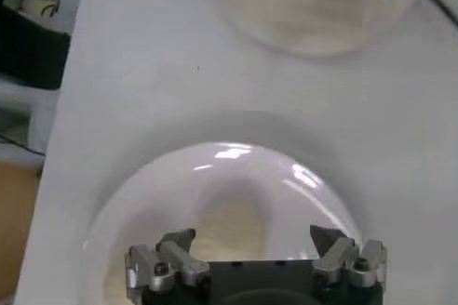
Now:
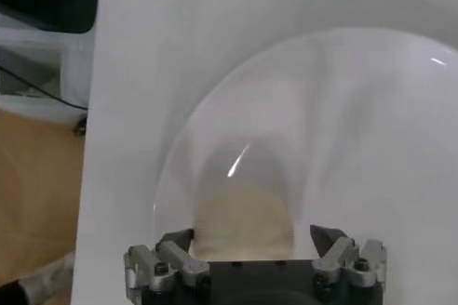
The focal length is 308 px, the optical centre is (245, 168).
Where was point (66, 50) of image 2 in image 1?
[37, 103]
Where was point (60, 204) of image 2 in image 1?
[15, 242]
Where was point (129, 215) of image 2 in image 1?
[62, 266]
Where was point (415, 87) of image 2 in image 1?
[273, 182]
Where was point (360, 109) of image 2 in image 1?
[236, 194]
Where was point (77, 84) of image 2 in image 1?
[44, 133]
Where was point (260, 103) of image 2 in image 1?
[163, 188]
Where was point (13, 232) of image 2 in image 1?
out of view
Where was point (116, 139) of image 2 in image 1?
[58, 208]
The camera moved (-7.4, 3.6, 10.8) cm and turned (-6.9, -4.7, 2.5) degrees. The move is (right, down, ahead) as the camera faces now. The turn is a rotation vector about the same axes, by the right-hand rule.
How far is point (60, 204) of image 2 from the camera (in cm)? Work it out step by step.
Same point in image 1: (15, 242)
Lens distortion: small
With the camera's turn undone = (15, 242) rotated by (6.9, 4.7, -2.5) degrees = (59, 209)
Disparity in y = 209 − 204 = 5 px, too small to triangulate
Depth ≈ 103.5 cm
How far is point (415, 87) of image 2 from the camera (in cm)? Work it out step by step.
Same point in image 1: (273, 182)
Lens distortion: small
With the camera's turn undone = (273, 182) rotated by (6.9, 4.7, -2.5) degrees = (299, 143)
Disparity in x = 299 − 415 = -116 px
Pixels from centre = 299 − 245 = 54 px
Depth = (focal length × move right − pixels from centre × move ahead) ÷ disparity = (308 × (-7.4) − 54 × 10.8) ÷ (-116) = (-2279.2 − 583.2) ÷ (-116) = -2862.4 ÷ (-116) = 24.7 cm
